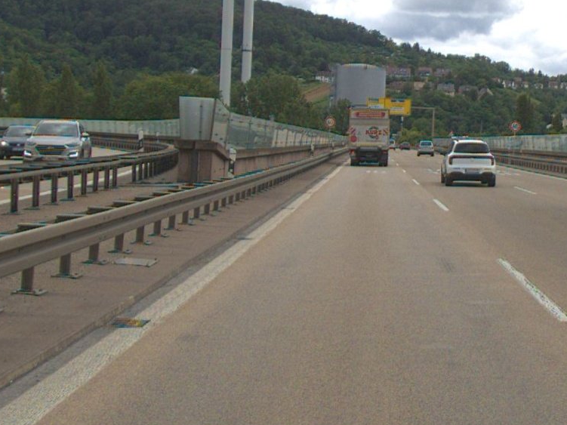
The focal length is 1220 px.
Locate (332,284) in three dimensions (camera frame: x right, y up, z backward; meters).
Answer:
(0.54, -0.75, -13.29)

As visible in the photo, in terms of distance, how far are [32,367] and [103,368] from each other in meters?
0.46

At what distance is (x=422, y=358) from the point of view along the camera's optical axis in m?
8.82

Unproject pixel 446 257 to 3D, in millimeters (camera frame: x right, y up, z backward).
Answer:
(2206, -591, -16489)

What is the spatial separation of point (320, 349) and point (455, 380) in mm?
1507

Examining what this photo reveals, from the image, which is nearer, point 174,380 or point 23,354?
point 174,380

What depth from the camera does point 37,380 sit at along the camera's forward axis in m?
8.11

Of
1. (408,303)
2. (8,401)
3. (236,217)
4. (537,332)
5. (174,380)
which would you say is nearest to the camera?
(8,401)

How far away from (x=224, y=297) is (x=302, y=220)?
455 inches

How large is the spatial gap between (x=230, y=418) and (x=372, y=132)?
6948cm

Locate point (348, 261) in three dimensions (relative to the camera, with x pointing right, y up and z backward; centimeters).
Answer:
(84, -61, -1581)

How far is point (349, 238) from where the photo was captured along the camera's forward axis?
1975 cm

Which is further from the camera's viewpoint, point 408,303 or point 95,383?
point 408,303

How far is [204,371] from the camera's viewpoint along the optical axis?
8.38 m

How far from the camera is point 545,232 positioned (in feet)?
70.0

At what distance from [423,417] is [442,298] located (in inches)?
210

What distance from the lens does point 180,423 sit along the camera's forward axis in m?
6.81

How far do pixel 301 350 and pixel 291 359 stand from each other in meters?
0.46

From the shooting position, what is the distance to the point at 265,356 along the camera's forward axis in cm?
894

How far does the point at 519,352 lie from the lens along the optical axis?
902 centimetres

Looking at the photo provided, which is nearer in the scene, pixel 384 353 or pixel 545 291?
pixel 384 353

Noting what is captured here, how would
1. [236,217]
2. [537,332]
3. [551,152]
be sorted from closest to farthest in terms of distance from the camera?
[537,332] < [236,217] < [551,152]

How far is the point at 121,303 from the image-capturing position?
444 inches
